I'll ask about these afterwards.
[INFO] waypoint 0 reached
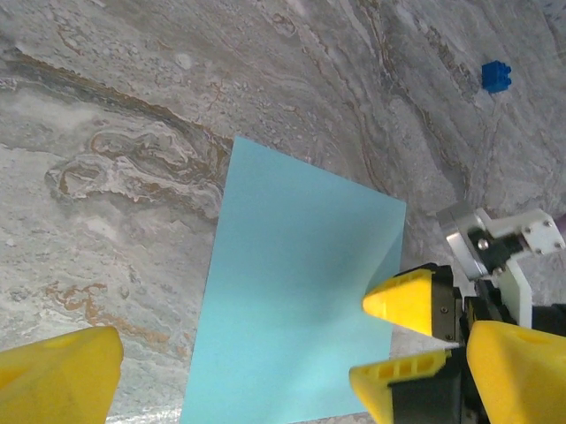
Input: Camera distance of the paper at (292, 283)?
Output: 264 mm
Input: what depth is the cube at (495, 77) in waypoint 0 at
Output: 447 mm
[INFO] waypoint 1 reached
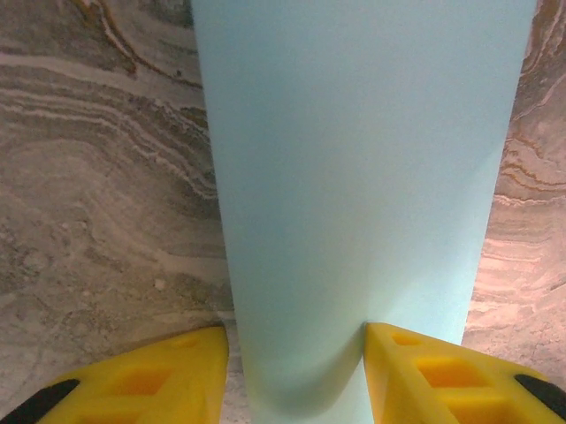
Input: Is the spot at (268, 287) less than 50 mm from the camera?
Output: No
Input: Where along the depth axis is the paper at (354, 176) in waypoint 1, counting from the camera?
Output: 85 mm
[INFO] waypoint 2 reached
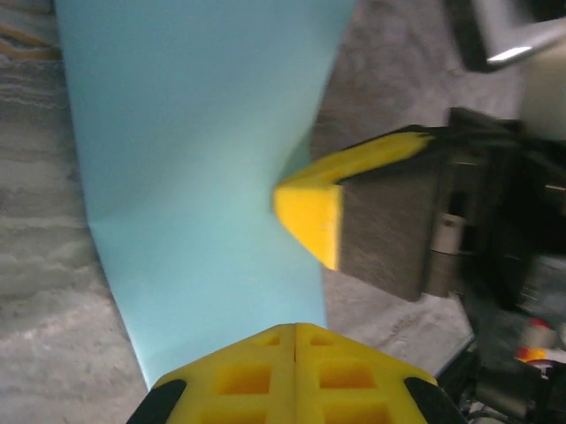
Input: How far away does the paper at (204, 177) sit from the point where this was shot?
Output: 129 mm
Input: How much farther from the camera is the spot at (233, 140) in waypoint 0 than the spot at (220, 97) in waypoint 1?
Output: 171 mm
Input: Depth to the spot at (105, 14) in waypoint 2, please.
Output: 98 mm
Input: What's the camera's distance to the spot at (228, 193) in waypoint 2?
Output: 138 mm
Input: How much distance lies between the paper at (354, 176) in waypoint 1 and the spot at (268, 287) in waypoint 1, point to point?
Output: 35 mm
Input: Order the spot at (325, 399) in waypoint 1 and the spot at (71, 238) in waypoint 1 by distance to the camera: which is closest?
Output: The spot at (71, 238) in waypoint 1
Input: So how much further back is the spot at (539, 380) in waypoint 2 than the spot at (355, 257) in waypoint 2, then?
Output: 228 mm
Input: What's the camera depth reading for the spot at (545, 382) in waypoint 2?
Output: 350 mm
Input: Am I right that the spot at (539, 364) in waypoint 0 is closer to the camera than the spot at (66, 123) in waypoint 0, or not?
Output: Yes
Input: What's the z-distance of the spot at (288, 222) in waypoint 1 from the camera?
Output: 82 mm
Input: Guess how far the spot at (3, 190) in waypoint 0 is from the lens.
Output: 166 mm
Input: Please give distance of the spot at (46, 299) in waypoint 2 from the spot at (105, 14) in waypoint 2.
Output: 84 mm
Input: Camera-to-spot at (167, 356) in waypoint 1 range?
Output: 73 mm
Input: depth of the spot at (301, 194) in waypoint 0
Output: 273 mm
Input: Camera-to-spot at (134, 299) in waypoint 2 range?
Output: 119 mm
